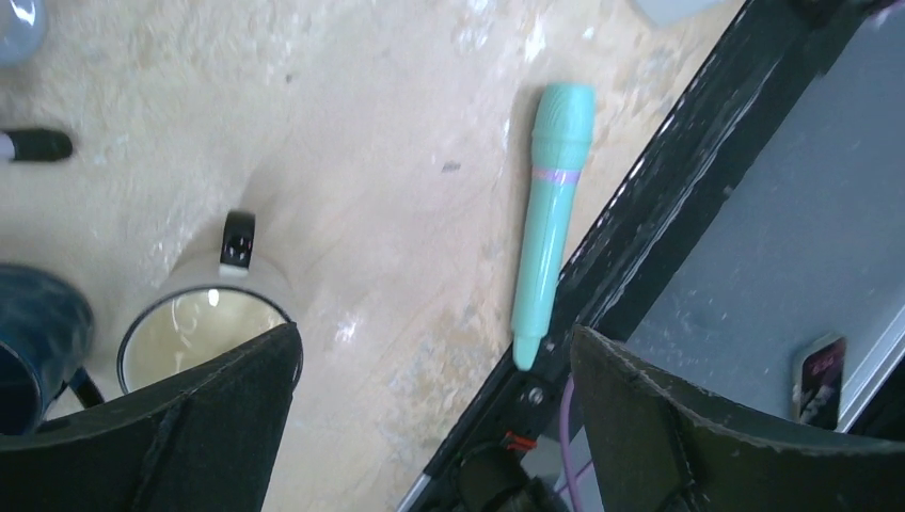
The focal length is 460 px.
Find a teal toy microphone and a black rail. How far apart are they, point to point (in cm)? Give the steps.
Teal toy microphone: at (549, 213), depth ~ 35.3 cm
Black rail: at (662, 192), depth ~ 42.1 cm
Difference in the image plane ~ 12.1 cm
Depth difference = 42.1 - 35.3 = 6.8 cm
Straight-line distance = sqrt(difference in the image plane**2 + depth difference**2) = sqrt(12.1**2 + 6.8**2) = 13.9 cm
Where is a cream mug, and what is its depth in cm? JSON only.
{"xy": [204, 325], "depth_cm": 31.0}
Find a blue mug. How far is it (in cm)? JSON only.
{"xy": [37, 321], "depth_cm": 23.4}
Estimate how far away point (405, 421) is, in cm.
39.9
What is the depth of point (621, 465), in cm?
10.3
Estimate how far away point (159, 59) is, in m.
0.265
